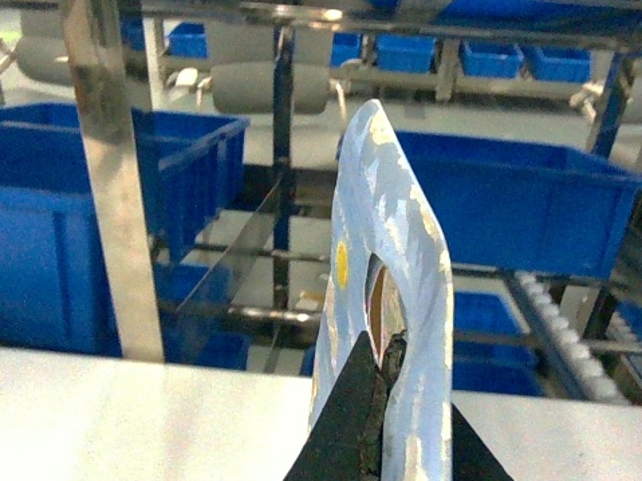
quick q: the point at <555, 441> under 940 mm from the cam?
yep

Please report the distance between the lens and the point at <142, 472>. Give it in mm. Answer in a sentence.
Along the camera's viewing axis, the point at <142, 472> is 389 mm out.

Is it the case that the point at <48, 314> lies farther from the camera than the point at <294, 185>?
nope

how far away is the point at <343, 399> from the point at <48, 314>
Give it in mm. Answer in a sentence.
The estimated distance from the point at <343, 399> to the point at <48, 314> is 532 mm.

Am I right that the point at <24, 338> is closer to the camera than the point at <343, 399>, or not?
nope

